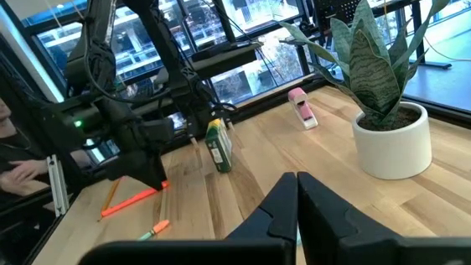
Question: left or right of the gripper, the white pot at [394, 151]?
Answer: Right.

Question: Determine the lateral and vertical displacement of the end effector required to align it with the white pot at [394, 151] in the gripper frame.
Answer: Right: 14.1 cm; down: 8.1 cm.

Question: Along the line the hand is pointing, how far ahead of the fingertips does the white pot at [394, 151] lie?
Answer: Around 21.9 cm.

